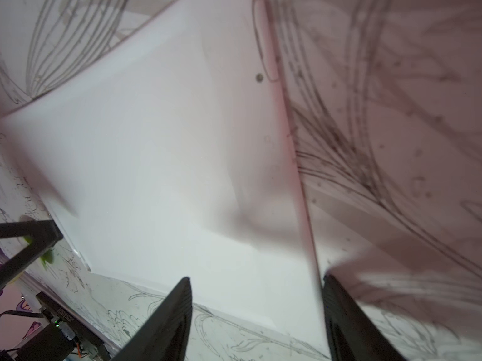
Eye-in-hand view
Operator: how far should the hand go to the side and up or down to be in front of the white board @ [156, 152]
Give it in mm.
Robot: Shift 52 mm to the left and 48 mm up.
Operator: Checking: how far is the white board @ [156, 152] from my camera right now, in mm?
Robot: That's 107 mm.
